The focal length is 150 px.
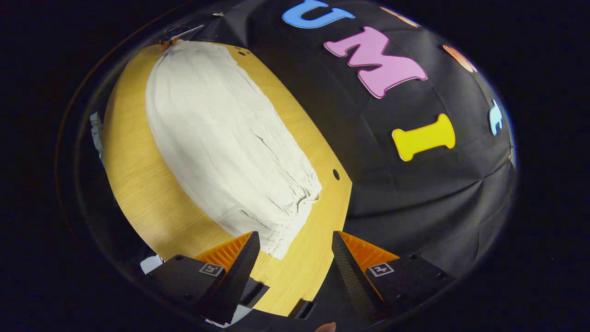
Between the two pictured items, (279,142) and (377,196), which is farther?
(377,196)

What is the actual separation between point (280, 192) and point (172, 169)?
217 millimetres

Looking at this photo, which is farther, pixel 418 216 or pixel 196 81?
pixel 418 216

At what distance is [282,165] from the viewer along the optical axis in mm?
359

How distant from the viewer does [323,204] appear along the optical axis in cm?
42.4

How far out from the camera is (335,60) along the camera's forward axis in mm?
452

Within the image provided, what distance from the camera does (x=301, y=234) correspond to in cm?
30.2

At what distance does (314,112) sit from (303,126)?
14.5 centimetres

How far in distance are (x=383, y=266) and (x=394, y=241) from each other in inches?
28.60

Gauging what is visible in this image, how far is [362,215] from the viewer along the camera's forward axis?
0.75m

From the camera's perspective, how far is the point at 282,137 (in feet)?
1.38

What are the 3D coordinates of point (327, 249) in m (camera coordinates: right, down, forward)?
(0.084, 0.244, 0.341)

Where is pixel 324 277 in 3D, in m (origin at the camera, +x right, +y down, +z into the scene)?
(0.073, 0.314, 0.280)

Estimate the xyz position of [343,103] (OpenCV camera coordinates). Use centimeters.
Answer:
(20.5, -32.1, 55.3)

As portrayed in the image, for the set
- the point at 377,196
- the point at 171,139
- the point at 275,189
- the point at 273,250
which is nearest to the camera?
the point at 171,139

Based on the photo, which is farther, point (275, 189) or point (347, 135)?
point (347, 135)

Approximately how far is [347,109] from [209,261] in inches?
26.39

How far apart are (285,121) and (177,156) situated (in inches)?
15.23

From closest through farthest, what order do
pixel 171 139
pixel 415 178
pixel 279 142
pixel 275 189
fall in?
pixel 171 139 → pixel 275 189 → pixel 279 142 → pixel 415 178

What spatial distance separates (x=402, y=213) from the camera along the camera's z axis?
584 millimetres

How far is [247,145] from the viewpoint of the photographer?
0.979 feet

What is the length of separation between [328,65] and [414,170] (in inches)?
25.30

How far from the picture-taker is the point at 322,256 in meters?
0.32
